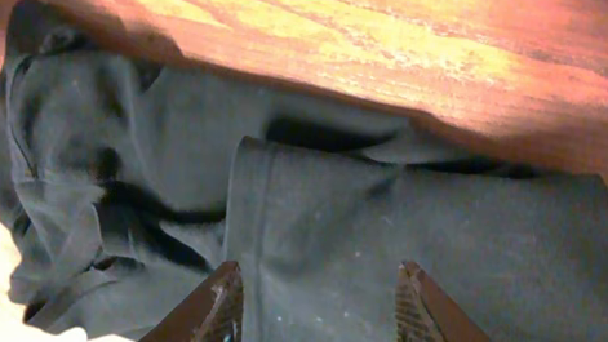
lateral correction for the black garment at (127, 187)	Left.
forward distance from the fingertips along the approach axis to the black garment at (127, 187)	5.9 inches.
